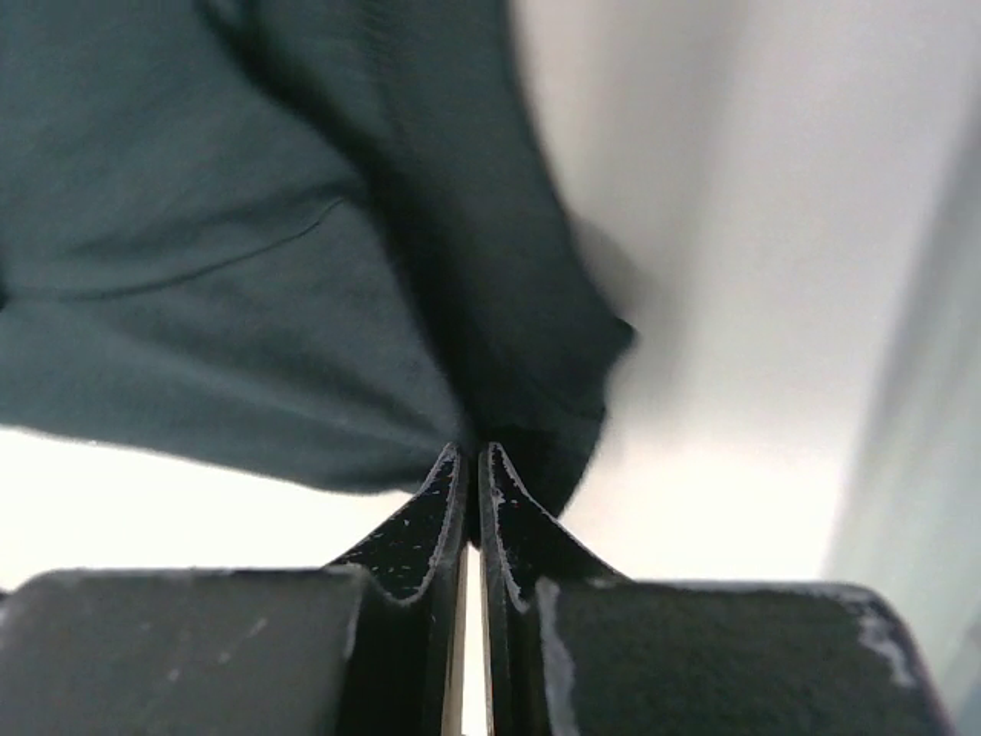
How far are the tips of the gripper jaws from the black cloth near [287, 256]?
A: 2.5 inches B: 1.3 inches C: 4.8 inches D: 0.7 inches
A
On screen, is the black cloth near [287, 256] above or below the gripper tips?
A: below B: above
B
